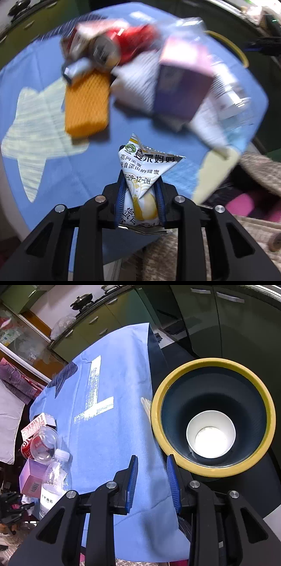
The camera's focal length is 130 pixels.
Please determine how far apart the yellow-rimmed bin at x=213, y=473 and the white paper cup at x=211, y=434 are.
A. 4.5 inches
B. 7.9 inches
Answer:
B
The white paper cup at x=211, y=434 is it farther from camera than the surface at x=170, y=367?
A. Yes
B. No
Answer:
B
Please report the distance between the lens and the yellow-rimmed bin at x=213, y=473.
A. 6.3 inches
B. 3.8 inches
Answer:
A
closest to cam between the surface at x=67, y=346 and the surface at x=94, y=416?
A. the surface at x=67, y=346
B. the surface at x=94, y=416
Answer:
B
How much farther than the surface at x=232, y=397 is the surface at x=183, y=332 from the camera?
A. 4.3 inches
B. 38.4 inches
C. 18.6 inches
D. 9.0 inches
Answer:
B
At what distance from the camera does the surface at x=210, y=385 appear?
A. 5.0 inches
B. 49.9 inches
C. 10.7 inches
D. 23.1 inches
Answer:
C
i need the depth for the surface at x=82, y=451
A. 1.1 inches
B. 2.2 inches
C. 4.6 inches
D. 9.3 inches
Answer:
D
